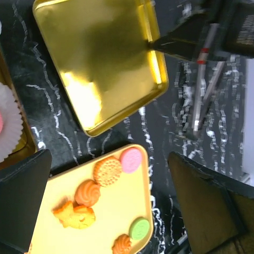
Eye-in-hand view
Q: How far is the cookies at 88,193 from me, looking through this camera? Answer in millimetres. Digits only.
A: 293
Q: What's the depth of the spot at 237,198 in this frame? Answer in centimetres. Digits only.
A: 7.3
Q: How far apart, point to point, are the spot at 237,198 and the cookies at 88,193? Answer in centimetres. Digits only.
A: 24.9
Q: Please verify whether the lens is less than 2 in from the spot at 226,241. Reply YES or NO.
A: NO
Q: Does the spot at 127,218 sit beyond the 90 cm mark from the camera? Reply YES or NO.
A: NO
